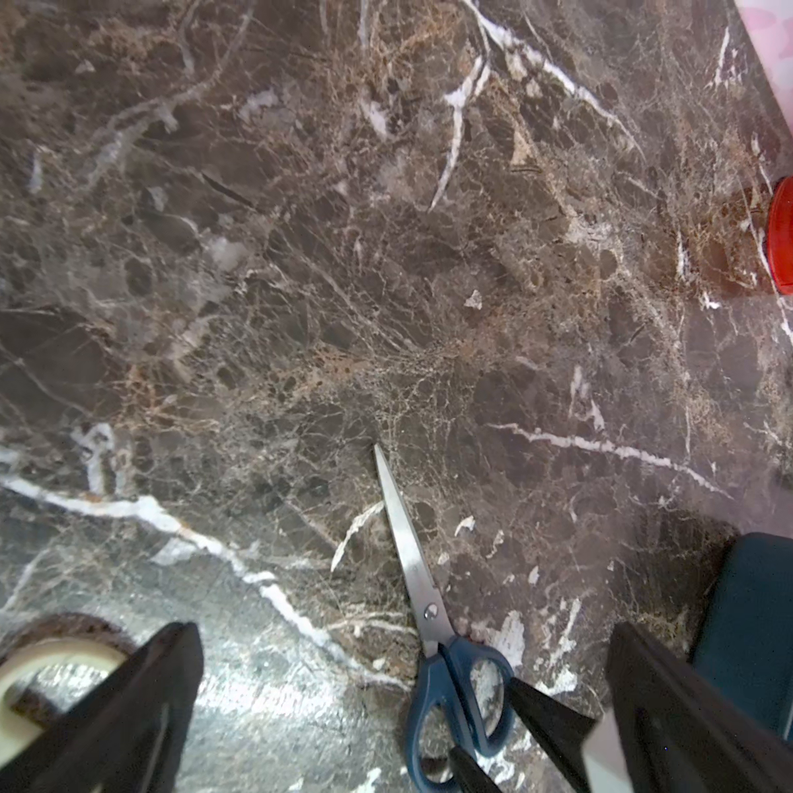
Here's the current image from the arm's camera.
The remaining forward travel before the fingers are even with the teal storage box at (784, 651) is 12.8 centimetres.
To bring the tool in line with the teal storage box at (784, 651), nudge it right.
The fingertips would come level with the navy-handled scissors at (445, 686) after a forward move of 6.7 centimetres.
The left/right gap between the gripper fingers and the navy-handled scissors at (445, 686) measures 2.0 centimetres to the right.
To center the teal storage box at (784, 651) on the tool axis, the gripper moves 25.3 centimetres to the right and 18.5 centimetres down.
